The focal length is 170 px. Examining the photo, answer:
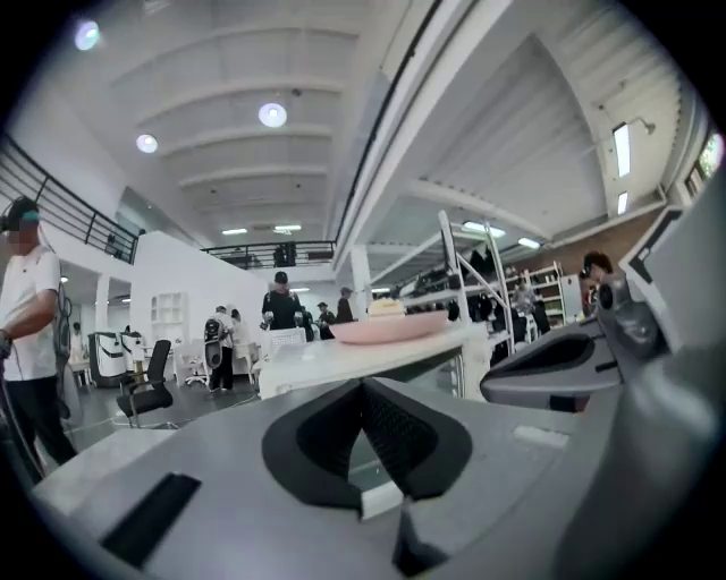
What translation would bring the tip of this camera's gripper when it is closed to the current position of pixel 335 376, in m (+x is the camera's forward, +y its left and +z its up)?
(0.087, 0.041, -0.052)

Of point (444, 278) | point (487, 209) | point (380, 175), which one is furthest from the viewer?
point (487, 209)

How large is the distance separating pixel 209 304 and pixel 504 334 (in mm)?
4705

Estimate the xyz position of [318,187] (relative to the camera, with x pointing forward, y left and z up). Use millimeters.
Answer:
(5489, 1552, 3727)

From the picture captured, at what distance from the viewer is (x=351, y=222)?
2786 millimetres

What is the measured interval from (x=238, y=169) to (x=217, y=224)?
10.523 ft

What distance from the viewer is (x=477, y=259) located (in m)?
1.46

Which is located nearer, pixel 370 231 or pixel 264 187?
pixel 370 231

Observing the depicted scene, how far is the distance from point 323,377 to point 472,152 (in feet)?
7.98

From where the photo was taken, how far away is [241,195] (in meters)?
4.92

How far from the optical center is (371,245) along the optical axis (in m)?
3.60

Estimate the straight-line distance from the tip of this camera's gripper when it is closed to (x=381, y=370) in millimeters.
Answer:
130

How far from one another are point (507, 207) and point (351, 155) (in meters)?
3.57

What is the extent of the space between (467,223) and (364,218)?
163.3 centimetres

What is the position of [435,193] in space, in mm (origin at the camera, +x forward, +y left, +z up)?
(1922, -938, 1262)

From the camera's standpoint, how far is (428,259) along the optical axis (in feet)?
5.73

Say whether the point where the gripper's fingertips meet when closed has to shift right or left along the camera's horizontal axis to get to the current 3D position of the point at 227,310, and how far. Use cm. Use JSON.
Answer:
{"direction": "left", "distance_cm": 278.5}

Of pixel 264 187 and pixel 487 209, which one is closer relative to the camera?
pixel 487 209

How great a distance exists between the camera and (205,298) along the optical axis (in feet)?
9.47

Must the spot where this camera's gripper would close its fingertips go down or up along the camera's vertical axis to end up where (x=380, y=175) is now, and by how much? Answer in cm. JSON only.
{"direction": "up", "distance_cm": 133.8}

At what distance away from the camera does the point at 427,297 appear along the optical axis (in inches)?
54.47

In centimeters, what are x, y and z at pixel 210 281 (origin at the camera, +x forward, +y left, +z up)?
(297.7, 323.9, 21.3)

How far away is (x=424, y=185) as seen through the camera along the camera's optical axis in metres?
1.89

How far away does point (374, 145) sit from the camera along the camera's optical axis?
1.49m

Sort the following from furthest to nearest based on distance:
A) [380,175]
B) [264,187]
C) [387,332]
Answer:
[264,187] > [380,175] > [387,332]

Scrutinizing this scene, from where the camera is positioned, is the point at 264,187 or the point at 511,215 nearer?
the point at 511,215

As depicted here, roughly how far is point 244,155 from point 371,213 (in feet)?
15.70
